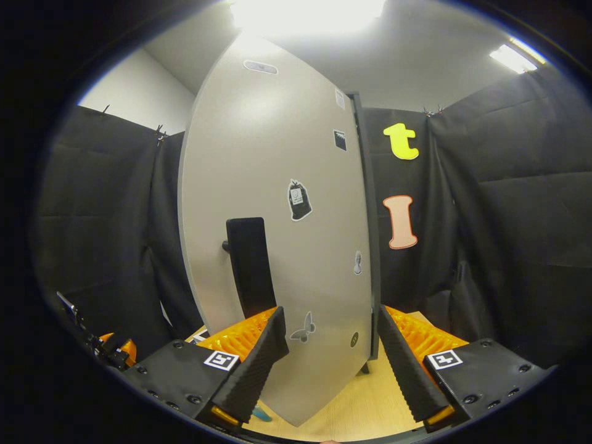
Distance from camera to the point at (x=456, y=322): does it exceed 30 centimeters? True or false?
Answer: true
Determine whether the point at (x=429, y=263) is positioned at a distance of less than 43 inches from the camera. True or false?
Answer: true
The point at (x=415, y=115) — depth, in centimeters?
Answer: approx. 83.6 centimeters
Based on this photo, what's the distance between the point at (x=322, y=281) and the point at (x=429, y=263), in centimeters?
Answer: approx. 85.9 centimeters
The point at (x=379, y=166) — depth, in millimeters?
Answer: approx. 869 millimeters
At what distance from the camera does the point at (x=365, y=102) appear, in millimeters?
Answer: approx. 883 millimeters
